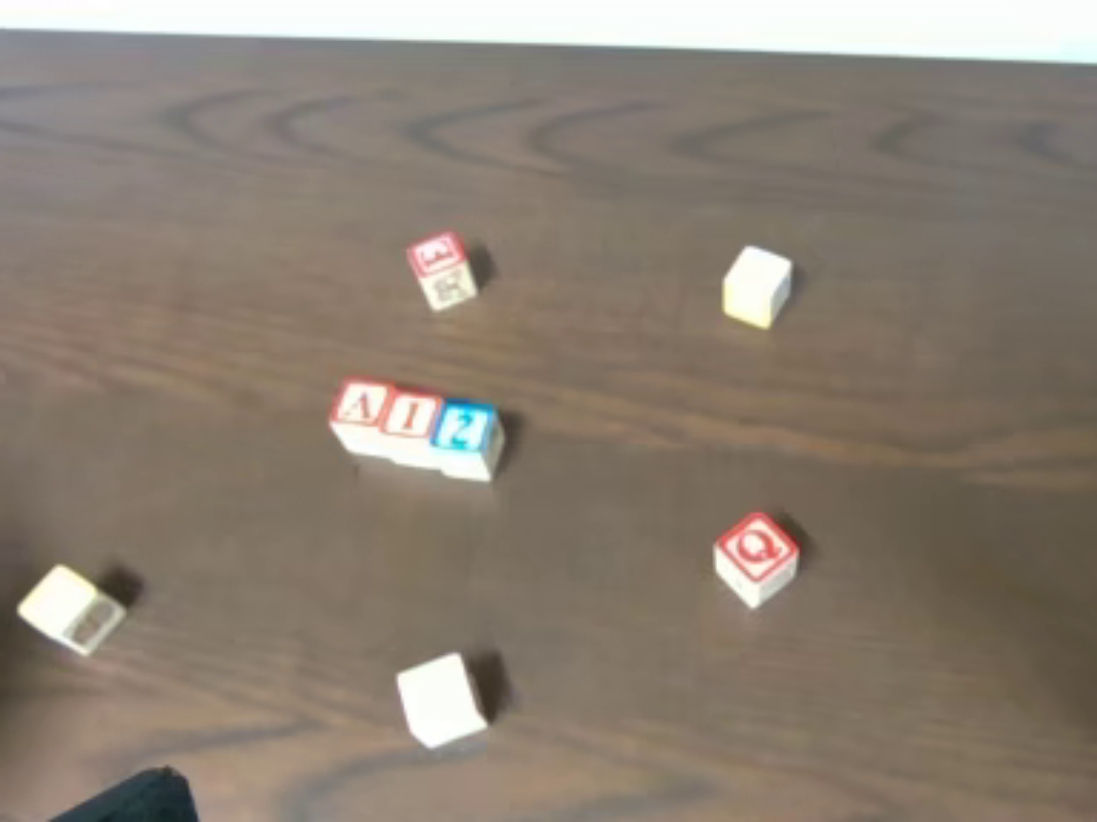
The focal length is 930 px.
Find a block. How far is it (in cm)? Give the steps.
Position in the image: (757, 554)
Opposite edges: (728, 531), (783, 585)
Apparent span = √((783 − 728)² + (585 − 531)²) = 77 px
Actual span ≈ 3.8 cm
Distance from the camera = focal length × actual span / apparent span = 930 × 3.8 / 77 = 45.9 cm
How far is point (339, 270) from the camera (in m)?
0.611
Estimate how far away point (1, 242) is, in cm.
65.3
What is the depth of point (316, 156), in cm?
66.8
